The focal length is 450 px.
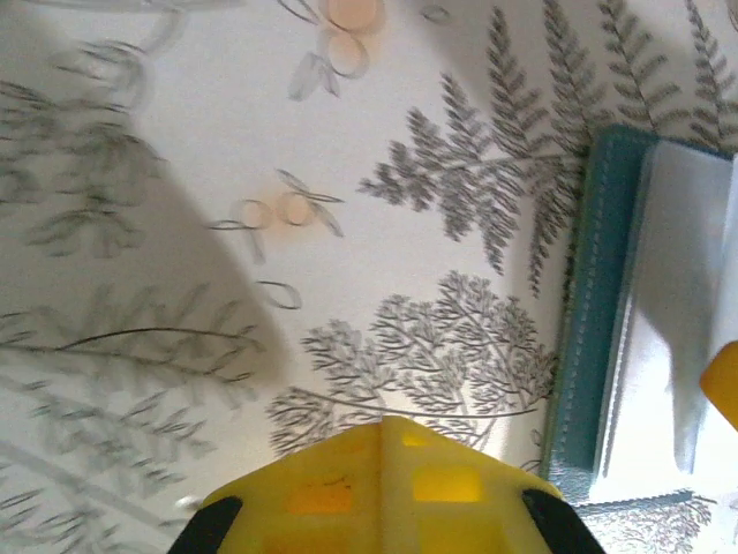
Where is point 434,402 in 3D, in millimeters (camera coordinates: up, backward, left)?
(-29, -106, -14)

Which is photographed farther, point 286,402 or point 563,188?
point 563,188

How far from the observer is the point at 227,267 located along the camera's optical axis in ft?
0.285

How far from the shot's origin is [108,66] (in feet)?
0.253

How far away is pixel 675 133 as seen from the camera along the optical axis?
0.421 ft

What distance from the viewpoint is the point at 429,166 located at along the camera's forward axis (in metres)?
0.101

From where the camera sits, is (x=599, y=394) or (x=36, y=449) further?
(x=599, y=394)

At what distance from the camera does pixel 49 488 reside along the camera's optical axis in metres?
0.079

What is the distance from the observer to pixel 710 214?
0.122 meters

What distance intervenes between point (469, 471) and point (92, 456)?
67mm

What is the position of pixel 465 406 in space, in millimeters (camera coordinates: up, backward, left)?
(-32, -110, -23)

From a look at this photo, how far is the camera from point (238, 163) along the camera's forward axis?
0.086 meters

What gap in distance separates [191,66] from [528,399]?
0.108m

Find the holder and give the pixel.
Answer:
(588, 300)

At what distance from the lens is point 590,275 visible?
0.114 m

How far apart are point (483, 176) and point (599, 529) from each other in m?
0.108

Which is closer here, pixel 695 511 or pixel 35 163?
pixel 35 163

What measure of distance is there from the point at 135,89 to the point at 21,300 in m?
0.041
